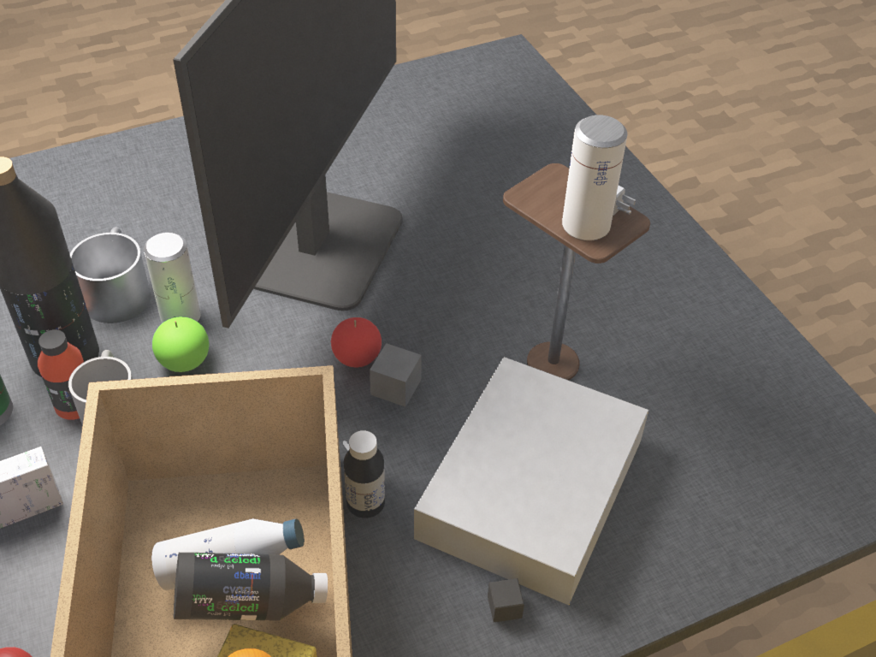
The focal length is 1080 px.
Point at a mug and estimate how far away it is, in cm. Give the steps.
Location: (108, 263)
Opposite edges: (99, 234), (126, 320)
Span in the image = √((126 - 99)² + (320 - 234)²) = 90 px
Physical span ≈ 12.3 cm
Distance from the camera = focal length · physical span / span in the image = 1080 · 12.3 / 90 = 147.6 cm
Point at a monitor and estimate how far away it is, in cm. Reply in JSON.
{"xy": [281, 145], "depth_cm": 127.7}
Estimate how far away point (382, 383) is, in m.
1.339
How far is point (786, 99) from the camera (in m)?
3.004
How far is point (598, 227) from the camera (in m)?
1.157
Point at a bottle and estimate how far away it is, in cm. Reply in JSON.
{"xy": [227, 542], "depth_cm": 111.6}
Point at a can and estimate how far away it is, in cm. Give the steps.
Location: (172, 277)
Opposite edges: (162, 234), (179, 317)
Span in the image = √((179 - 162)² + (317 - 234)²) = 85 px
Physical span ≈ 11.4 cm
Distance from the camera = focal length · physical span / span in the image = 1080 · 11.4 / 85 = 144.8 cm
